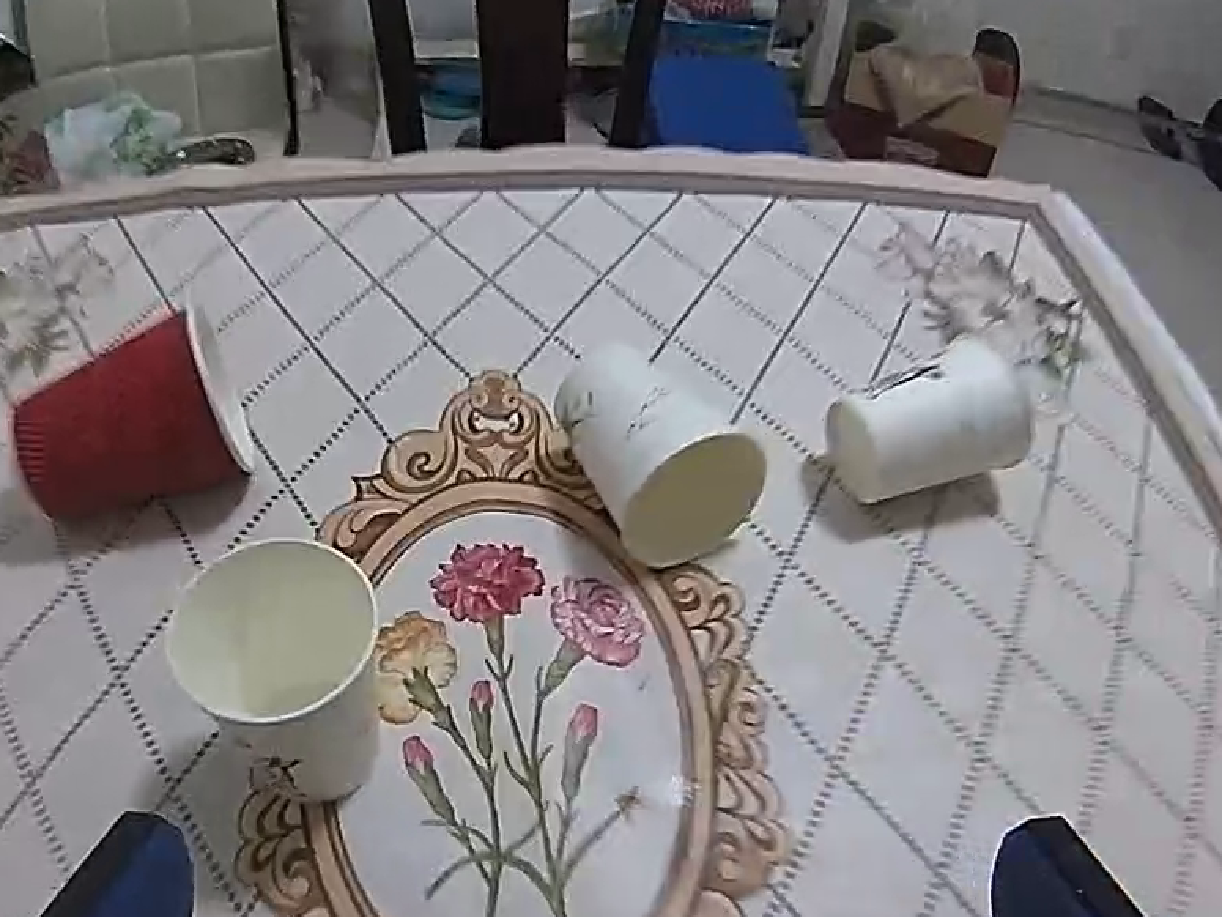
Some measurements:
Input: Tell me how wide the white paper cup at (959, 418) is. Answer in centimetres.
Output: 5.5 cm.
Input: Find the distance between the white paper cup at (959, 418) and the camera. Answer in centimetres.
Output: 44.2 cm.
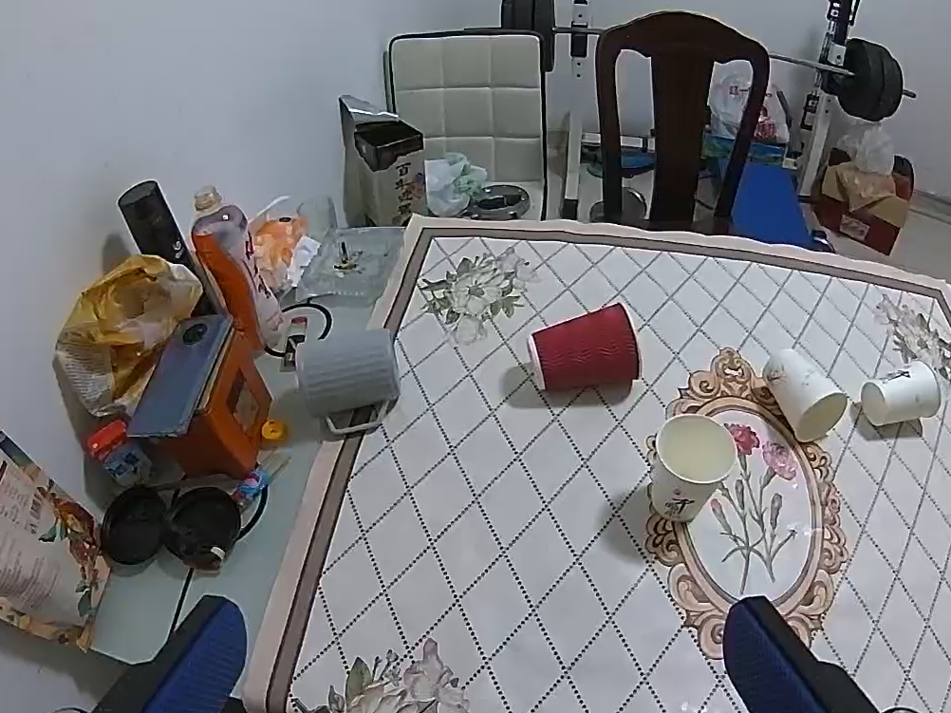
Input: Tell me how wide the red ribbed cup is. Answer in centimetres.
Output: 7.4 cm.
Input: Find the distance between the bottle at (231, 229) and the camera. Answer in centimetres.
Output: 58.1 cm.
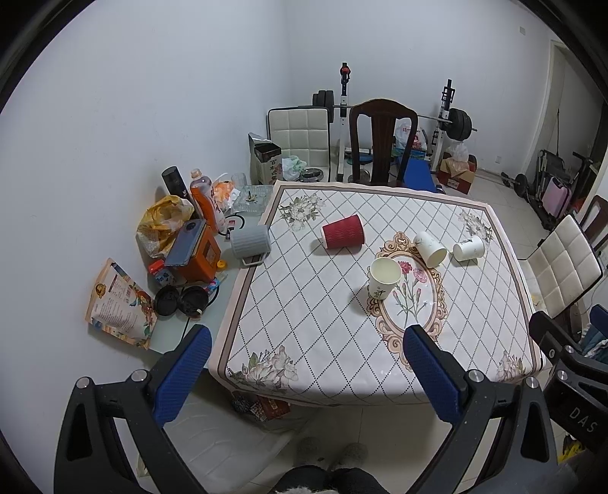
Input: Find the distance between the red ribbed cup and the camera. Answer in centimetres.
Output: 60.6 cm.
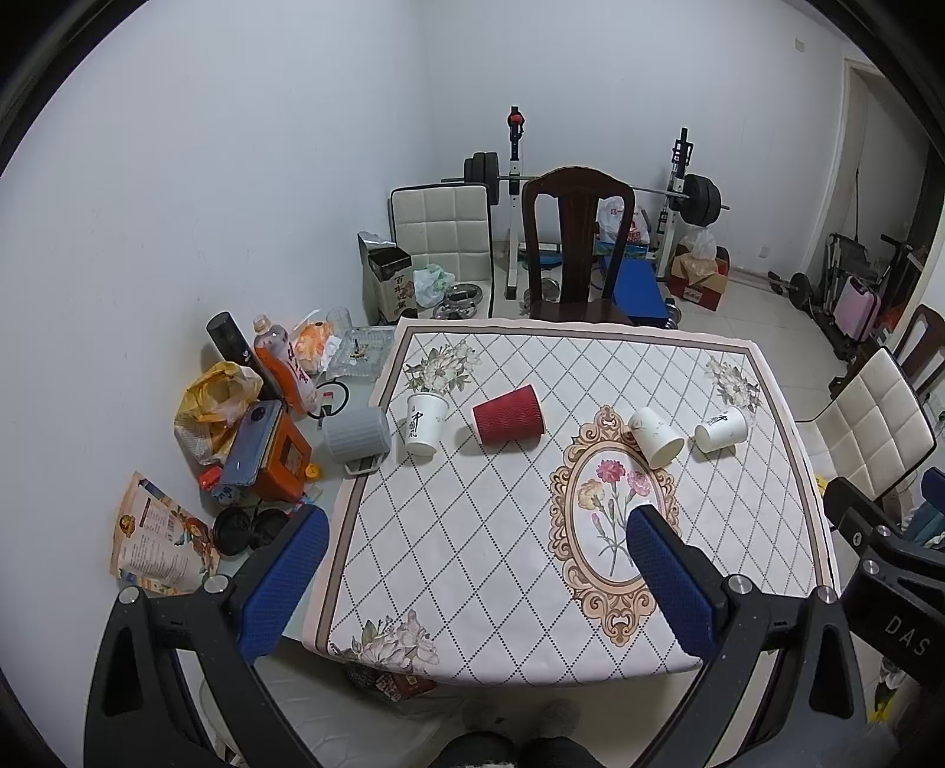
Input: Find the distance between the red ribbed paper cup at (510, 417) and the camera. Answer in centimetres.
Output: 56.4 cm.
